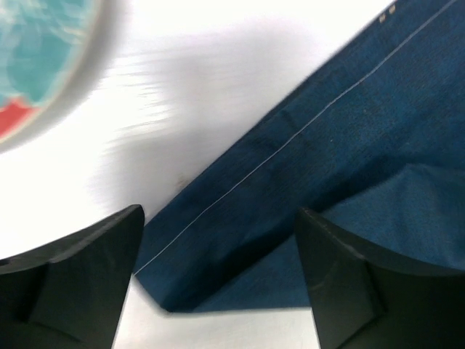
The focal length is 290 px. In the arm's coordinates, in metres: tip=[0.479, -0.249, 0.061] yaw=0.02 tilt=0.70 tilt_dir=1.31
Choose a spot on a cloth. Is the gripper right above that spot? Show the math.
Cloth: pixel (362, 147)
Spot straight below the gripper: (210, 197)
Offset right in the picture ≈ 0.099 m
Offset up in the picture ≈ 0.029 m
Picture right, in the arm's axes = (cos(yaw), sin(yaw)) = (cos(0.02), sin(0.02)) = (1.000, 0.020)
Picture up, in the arm's axes = (-sin(yaw), cos(yaw)) = (-0.020, 1.000)
Move = offset right × picture right + offset up × picture up = 0.099 × (1.000, 0.020) + 0.029 × (-0.020, 1.000) = (0.098, 0.031) m
New position = tip + move = (0.479, -0.249) + (0.098, 0.031) = (0.577, -0.218) m
Length of the move = √(0.098² + 0.031²) = 0.103 m
Lined up (within 0.02 m)? 0.103 ≥ 0.02, so no
